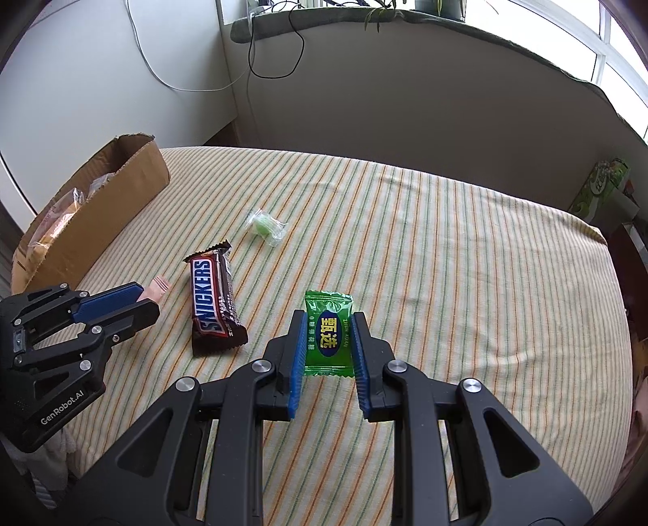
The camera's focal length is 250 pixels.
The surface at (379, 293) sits 163 mm from the camera.
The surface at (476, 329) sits 142 mm from the camera.
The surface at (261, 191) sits 229 mm from the camera.
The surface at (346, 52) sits 427 mm from the camera.
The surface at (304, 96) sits 547 mm from the camera.
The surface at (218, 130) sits 608 mm from the camera.
